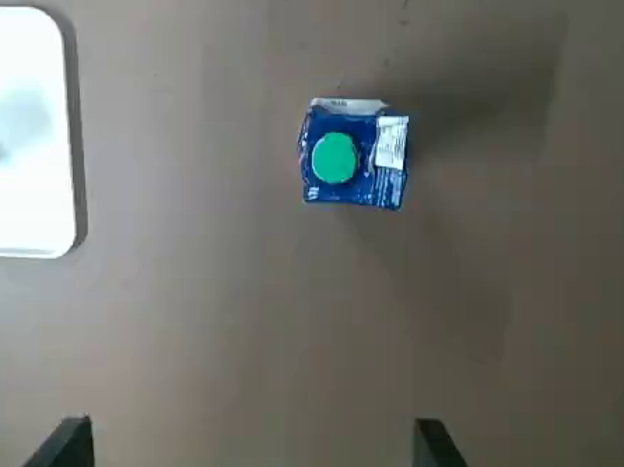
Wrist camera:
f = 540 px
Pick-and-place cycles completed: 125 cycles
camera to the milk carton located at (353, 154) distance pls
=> Seen from the camera, the milk carton located at (353, 154) lies at a depth of 38 cm.
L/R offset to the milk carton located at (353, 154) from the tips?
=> The off-center distance of the milk carton located at (353, 154) from the gripper centerline is 5 cm right.
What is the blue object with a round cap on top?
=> A drink carton
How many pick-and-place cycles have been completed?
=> 125 cycles
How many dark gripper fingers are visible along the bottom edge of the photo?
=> Two gripper fingers
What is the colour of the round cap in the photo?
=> The round cap is green.
